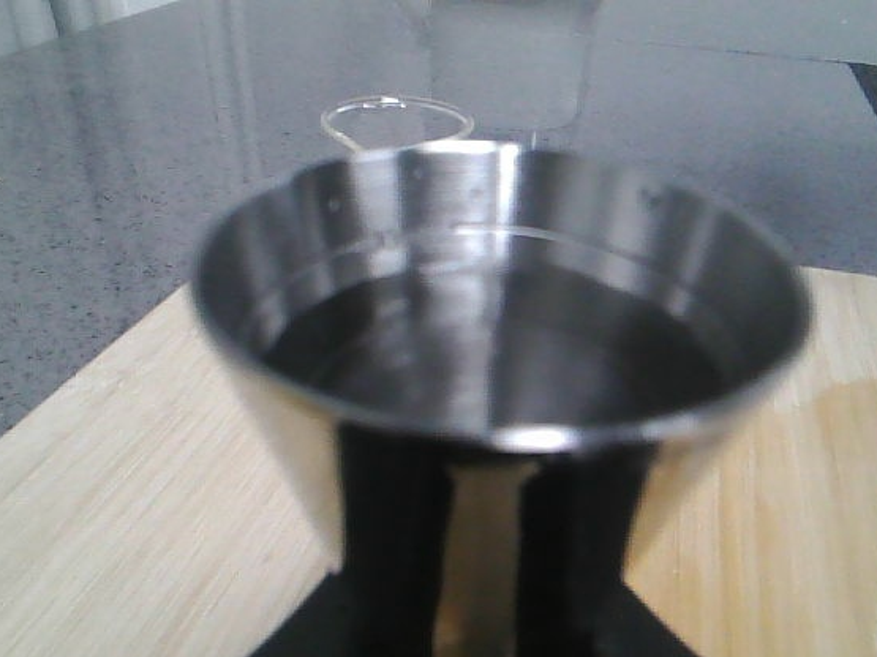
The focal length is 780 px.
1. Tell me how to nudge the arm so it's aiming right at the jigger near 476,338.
Translate 0.001 m right and 0.038 m up.
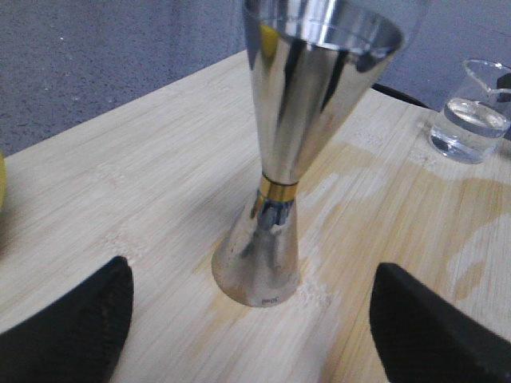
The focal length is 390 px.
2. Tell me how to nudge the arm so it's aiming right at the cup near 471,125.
Translate 0.152 m right and 0.008 m up.
